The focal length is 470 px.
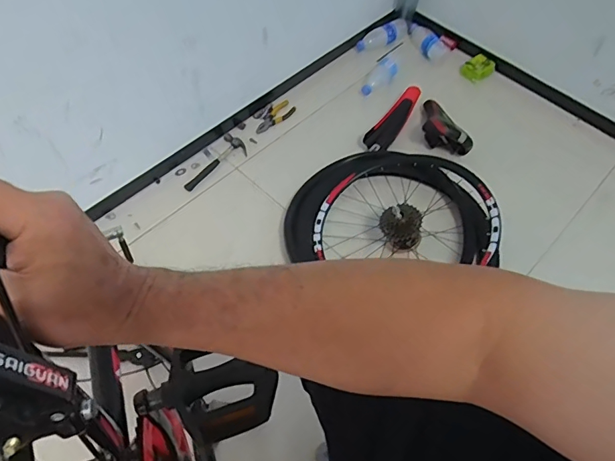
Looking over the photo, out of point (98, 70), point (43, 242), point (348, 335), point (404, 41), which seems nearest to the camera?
point (43, 242)

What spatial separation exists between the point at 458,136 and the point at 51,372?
49.32 inches

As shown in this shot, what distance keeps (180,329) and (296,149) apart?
3.761 ft

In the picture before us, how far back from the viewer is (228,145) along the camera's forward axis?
4.483ft

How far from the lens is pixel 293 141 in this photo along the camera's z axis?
140.8 cm

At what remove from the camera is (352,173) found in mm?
1307

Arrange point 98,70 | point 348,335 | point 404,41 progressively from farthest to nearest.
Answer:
point 404,41 > point 98,70 > point 348,335

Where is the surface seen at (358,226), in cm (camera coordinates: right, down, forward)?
(13.2, -1.0, 122.4)

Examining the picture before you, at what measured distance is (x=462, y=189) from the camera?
1.23m

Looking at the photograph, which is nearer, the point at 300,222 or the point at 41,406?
the point at 41,406

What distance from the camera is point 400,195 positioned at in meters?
1.21

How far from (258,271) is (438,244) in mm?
861

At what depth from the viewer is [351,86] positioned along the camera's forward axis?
1.43 metres

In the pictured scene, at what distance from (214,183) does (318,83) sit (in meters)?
0.47

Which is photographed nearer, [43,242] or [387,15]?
[43,242]

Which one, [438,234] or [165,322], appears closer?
[165,322]

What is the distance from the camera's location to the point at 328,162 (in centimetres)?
140.5

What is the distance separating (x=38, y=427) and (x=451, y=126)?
128.3 centimetres

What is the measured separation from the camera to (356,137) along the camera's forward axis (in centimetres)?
143.6

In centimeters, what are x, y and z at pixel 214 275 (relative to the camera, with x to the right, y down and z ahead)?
(-6.1, 3.0, 30.6)

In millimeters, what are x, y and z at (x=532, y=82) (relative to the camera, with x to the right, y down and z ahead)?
(689, -453, 1437)

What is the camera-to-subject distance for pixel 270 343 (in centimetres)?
29.3

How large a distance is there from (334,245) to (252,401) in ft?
2.85
